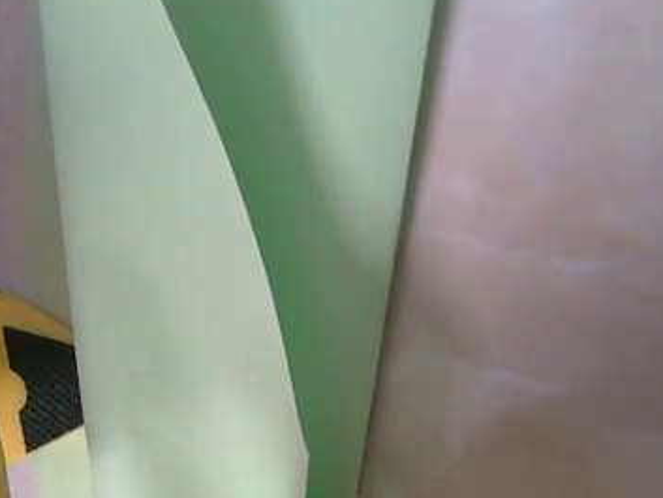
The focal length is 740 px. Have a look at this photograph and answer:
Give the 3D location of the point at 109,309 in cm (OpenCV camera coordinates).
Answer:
(-3.7, 1.0, 12.0)

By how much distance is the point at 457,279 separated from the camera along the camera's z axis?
8.2cm

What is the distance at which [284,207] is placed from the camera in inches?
3.72

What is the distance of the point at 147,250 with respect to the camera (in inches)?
4.45

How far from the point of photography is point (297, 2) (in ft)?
0.298

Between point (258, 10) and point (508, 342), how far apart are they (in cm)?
5.1

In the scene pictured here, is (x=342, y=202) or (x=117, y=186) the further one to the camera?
(x=117, y=186)

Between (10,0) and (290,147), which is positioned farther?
(10,0)

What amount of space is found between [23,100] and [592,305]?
0.399 feet

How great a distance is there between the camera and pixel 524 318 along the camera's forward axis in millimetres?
76

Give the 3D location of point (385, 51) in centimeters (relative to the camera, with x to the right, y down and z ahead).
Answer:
(0.6, -2.1, 8.4)

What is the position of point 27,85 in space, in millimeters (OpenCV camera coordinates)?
(-61, -32, 148)

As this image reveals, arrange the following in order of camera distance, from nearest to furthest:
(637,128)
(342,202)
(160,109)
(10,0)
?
(637,128), (342,202), (160,109), (10,0)

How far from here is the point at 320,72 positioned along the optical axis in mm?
89

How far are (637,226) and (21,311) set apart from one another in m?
0.115

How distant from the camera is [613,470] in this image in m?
0.070

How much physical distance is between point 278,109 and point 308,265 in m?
0.020

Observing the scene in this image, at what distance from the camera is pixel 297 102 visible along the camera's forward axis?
3.62 inches

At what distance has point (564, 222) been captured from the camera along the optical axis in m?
0.073

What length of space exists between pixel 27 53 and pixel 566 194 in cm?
11.6

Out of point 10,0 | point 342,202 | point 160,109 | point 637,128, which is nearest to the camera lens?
point 637,128

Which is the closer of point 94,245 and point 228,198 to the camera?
point 228,198

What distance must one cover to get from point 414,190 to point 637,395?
32 mm
